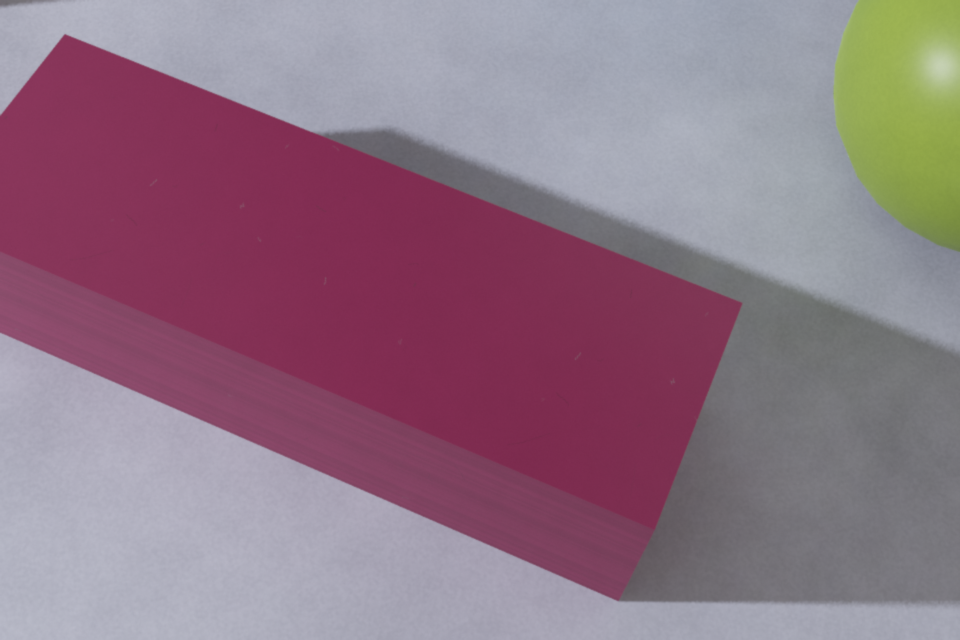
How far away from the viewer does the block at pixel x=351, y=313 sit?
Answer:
23.5 cm.
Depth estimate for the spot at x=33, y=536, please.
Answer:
24.9 cm.
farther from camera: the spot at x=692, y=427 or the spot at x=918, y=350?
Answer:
The spot at x=918, y=350.
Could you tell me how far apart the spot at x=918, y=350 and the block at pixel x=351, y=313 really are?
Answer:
12.2 cm.
